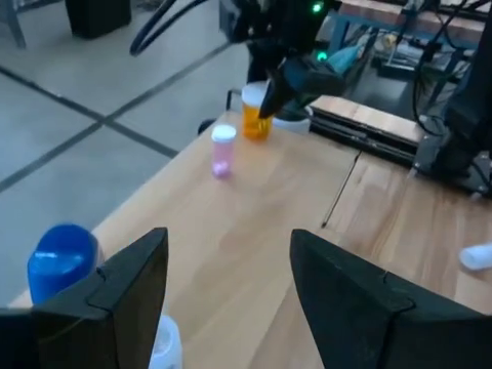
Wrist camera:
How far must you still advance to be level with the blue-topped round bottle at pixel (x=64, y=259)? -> 3.4 inches
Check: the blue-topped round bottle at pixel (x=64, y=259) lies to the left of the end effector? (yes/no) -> yes
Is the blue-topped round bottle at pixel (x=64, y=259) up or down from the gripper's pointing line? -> down
